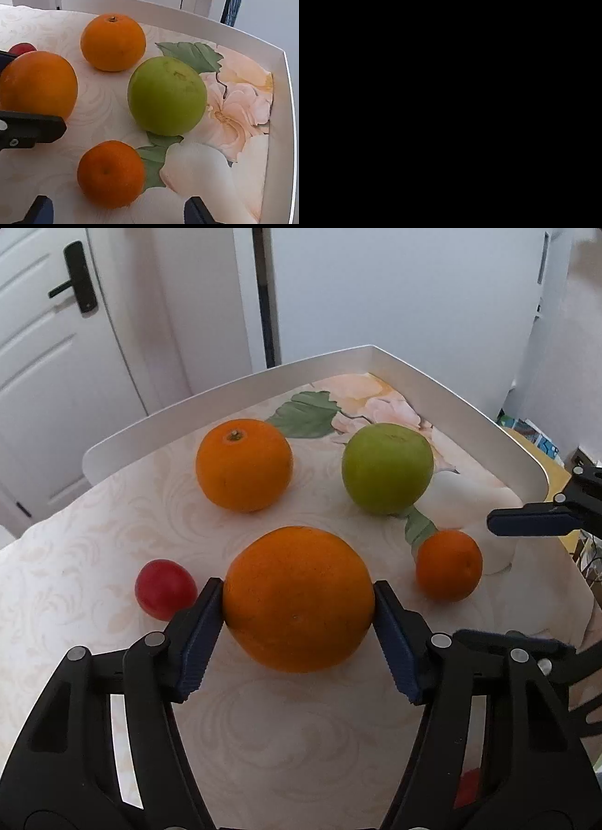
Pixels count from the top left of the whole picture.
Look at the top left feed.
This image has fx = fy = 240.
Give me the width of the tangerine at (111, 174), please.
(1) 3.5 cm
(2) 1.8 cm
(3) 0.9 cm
1
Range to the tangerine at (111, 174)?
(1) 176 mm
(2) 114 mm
2
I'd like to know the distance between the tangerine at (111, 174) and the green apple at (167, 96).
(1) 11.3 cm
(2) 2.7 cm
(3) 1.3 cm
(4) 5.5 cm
4
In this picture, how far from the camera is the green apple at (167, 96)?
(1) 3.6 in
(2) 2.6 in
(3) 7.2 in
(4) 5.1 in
4
